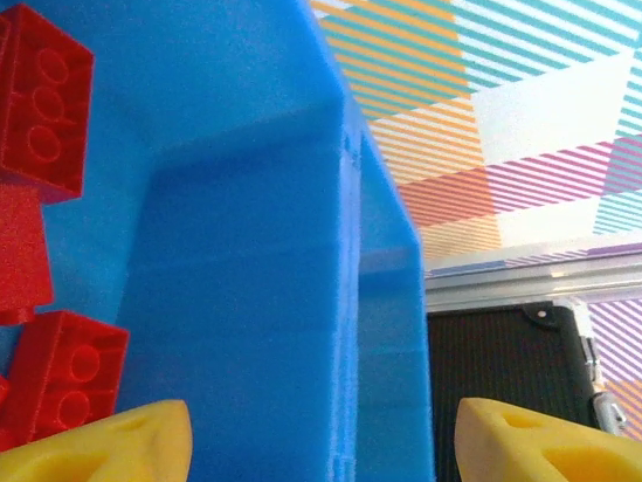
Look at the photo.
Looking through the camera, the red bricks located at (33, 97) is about 13.9 cm away.
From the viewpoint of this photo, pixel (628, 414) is 48.2 cm away.
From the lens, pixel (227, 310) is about 18.5 cm away.
